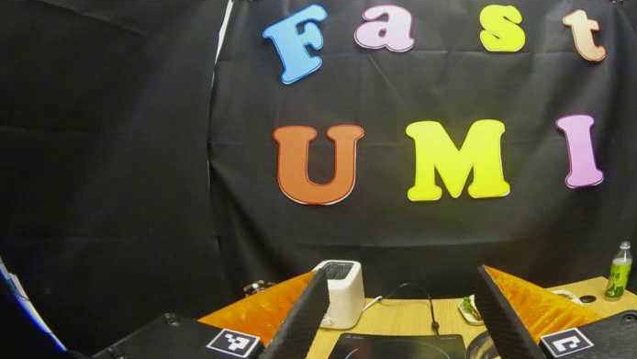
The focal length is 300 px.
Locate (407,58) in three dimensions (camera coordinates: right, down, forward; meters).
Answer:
(0.290, -0.478, 0.903)

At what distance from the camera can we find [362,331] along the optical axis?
643 mm

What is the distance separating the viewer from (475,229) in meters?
0.81

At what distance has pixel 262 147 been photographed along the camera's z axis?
3.320ft

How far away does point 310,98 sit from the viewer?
0.99 meters

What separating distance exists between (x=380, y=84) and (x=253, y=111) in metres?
0.47

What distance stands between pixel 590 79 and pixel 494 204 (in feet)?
2.18

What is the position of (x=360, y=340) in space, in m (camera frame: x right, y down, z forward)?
(0.057, 0.390, 0.540)

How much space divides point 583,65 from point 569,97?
0.597 ft

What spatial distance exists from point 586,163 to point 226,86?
134.7 centimetres

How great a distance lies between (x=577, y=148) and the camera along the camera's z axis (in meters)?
0.68

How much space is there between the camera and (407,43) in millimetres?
902

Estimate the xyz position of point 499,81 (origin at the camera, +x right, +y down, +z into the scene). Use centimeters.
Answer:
(59.7, -37.5, 79.5)

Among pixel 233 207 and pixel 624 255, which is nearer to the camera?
pixel 624 255

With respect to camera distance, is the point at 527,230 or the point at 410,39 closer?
the point at 527,230

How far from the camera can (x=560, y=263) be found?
698 mm

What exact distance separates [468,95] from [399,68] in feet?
0.86

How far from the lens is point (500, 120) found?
2.623ft

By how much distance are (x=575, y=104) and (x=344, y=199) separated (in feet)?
2.94

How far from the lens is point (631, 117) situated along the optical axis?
1.881ft
